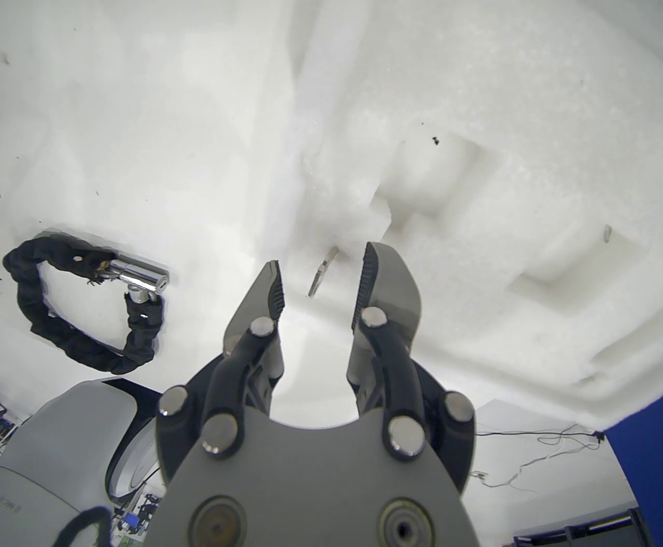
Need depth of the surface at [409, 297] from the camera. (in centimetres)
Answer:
9.4
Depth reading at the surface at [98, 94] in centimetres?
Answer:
14.1
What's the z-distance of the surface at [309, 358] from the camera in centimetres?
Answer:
25.4
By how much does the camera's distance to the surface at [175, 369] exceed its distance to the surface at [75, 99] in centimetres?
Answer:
17.3
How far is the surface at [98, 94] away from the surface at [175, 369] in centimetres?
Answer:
30.6
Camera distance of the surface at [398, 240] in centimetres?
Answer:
12.5
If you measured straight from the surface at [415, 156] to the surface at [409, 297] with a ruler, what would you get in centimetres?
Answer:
6.1
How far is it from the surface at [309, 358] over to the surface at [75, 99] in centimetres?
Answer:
27.4
